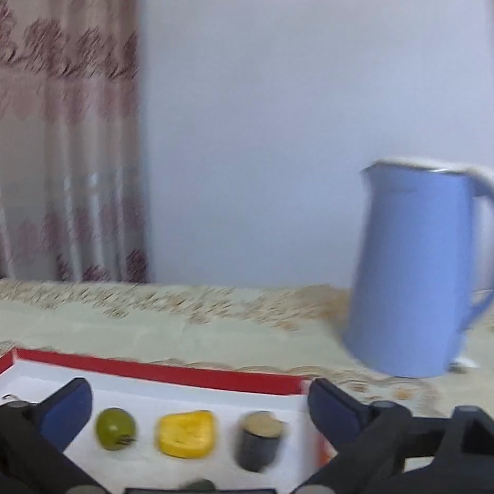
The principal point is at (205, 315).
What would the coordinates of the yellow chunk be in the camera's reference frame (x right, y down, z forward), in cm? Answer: (-1.2, 11.2, 28.4)
